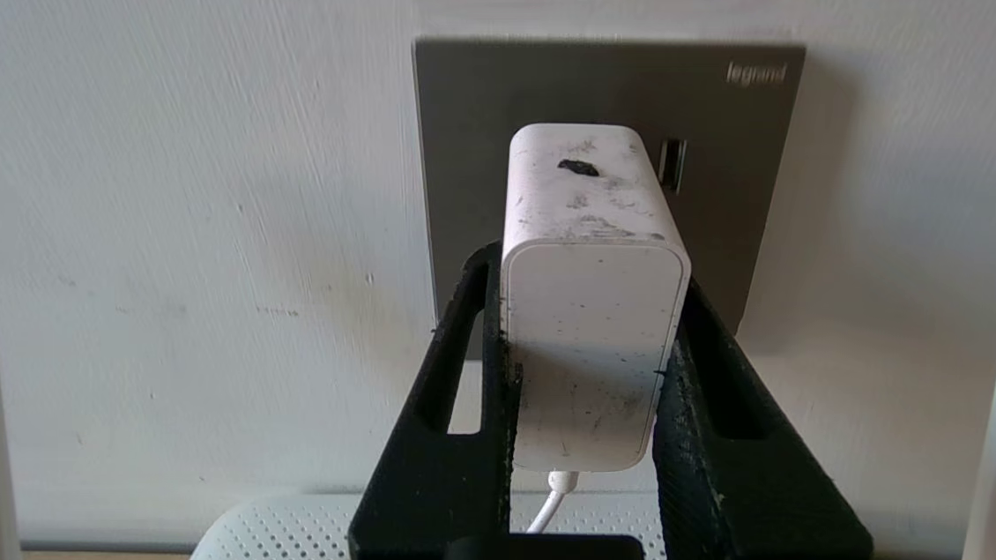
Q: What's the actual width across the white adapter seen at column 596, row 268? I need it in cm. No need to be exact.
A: about 3 centimeters
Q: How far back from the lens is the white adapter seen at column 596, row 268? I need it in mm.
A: about 93 millimeters
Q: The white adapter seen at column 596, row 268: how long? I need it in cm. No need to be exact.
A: about 8 centimeters
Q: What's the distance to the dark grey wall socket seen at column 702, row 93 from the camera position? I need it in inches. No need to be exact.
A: about 6 inches
